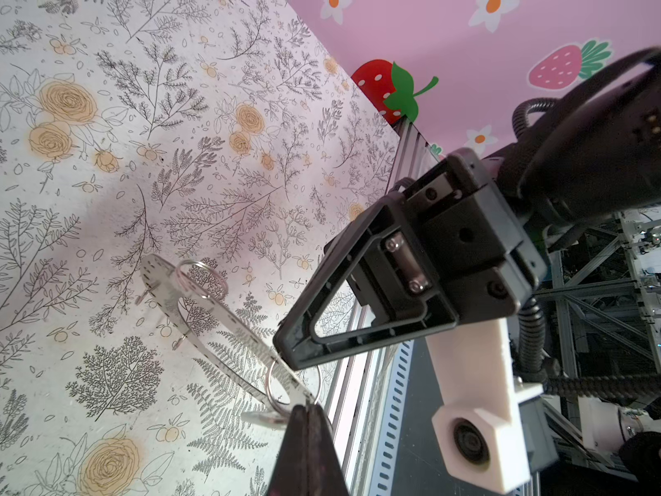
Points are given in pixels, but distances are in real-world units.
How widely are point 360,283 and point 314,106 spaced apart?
1.227ft

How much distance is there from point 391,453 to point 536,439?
0.925 ft

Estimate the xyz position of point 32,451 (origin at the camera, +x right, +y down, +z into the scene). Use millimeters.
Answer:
(-206, 131, 168)

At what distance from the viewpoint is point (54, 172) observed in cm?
21.5

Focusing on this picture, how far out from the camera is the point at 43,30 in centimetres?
23.7

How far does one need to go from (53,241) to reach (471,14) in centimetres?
62.6

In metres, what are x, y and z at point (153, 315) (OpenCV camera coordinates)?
(-0.160, 0.057, 0.235)

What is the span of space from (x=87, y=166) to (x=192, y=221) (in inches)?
3.73

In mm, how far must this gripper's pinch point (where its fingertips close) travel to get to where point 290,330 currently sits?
31

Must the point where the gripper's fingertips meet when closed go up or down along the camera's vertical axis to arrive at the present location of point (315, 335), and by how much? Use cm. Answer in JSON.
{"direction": "up", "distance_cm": 2.1}

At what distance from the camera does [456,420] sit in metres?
0.146

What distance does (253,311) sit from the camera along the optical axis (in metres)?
0.296

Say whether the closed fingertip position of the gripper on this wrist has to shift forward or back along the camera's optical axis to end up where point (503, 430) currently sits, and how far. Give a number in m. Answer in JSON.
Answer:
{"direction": "forward", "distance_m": 0.039}

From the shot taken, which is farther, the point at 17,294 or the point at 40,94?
the point at 40,94

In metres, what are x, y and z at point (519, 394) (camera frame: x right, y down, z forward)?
(0.093, 0.068, 0.141)

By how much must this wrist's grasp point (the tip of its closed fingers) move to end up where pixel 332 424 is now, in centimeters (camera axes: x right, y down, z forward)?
(1.0, 14.4, 23.5)

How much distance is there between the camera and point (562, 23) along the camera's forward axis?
46.4 cm

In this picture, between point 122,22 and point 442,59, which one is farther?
point 442,59

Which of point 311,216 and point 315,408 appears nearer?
point 315,408

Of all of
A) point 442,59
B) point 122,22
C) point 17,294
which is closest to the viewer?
point 17,294

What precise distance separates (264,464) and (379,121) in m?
0.546

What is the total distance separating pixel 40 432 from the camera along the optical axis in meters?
0.172

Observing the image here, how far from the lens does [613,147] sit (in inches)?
5.40

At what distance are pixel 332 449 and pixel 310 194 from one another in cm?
34.5

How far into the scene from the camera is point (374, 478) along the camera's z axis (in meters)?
0.340

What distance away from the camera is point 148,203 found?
0.837ft

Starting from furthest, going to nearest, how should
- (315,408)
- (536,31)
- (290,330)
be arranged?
1. (536,31)
2. (290,330)
3. (315,408)
